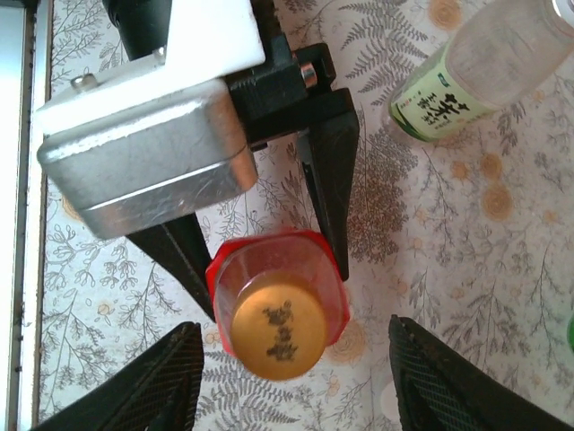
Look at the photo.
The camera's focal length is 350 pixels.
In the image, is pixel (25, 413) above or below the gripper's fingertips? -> Below.
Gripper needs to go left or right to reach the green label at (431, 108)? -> Right.
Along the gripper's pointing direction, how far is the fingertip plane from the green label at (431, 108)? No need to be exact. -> Approx. 22 cm.
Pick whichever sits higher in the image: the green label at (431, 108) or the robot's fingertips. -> The green label at (431, 108).
